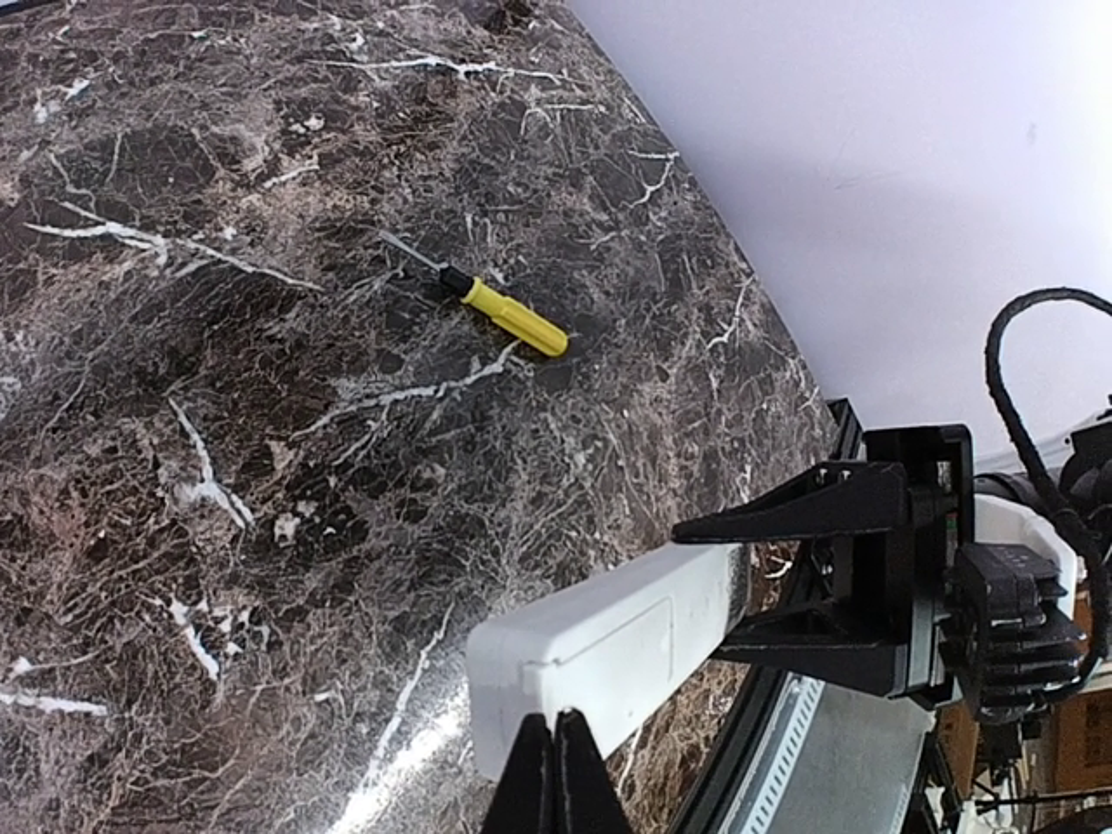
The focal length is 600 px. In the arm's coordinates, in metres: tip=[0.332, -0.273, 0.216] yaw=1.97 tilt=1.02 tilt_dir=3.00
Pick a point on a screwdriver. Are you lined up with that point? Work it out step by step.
Screwdriver: at (504, 311)
Where the gripper would land, going straight down: (492, 726)
Gap right in the image: about 0.115 m
Gap up in the image: about 0.225 m
Image right, in the arm's axes = (cos(yaw), sin(yaw)) = (cos(1.97), sin(1.97)) = (-0.389, 0.921)
Image up, in the arm's axes = (-sin(yaw), cos(yaw)) = (-0.921, -0.389)
Move = gap right * image right + gap up * image up = 0.115 * (-0.389, 0.921) + 0.225 * (-0.921, -0.389) = (-0.252, 0.018) m
Target = tip + move = (0.332, -0.273) + (-0.252, 0.018) = (0.080, -0.255) m
Length of the move = sqrt((-0.252)^2 + 0.018^2) = 0.253 m
Lined up (within 0.02 m)? 0.253 >= 0.02, so no
